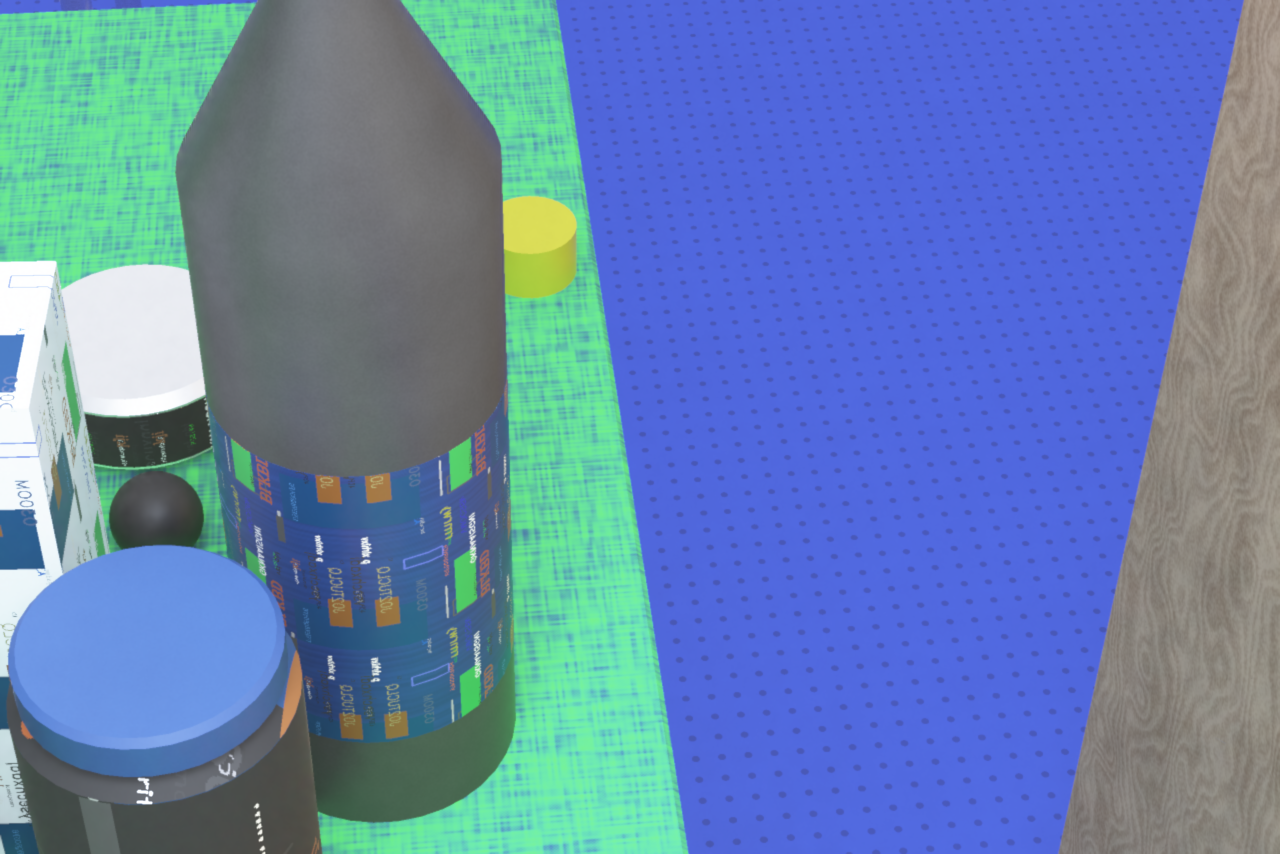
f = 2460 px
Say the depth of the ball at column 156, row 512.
85.3 cm.
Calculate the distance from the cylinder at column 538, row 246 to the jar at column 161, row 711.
38.4 cm.
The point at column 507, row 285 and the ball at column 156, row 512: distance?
19.5 cm.
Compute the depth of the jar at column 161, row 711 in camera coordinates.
62.8 cm.
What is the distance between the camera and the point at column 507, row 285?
98.5 cm.
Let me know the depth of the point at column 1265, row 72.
119.1 cm.
